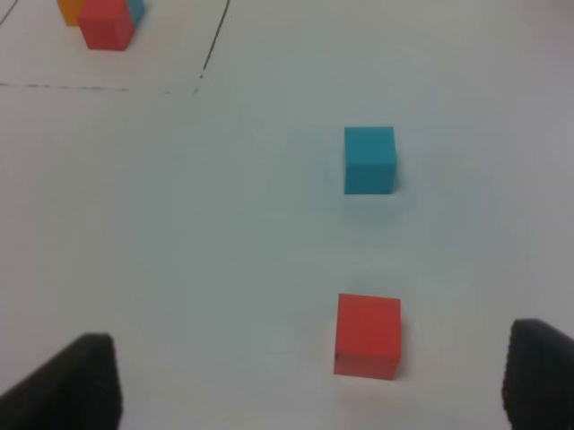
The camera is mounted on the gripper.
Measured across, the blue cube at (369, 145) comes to 39mm.
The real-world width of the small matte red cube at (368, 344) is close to 38mm.
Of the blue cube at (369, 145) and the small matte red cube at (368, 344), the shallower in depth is the small matte red cube.
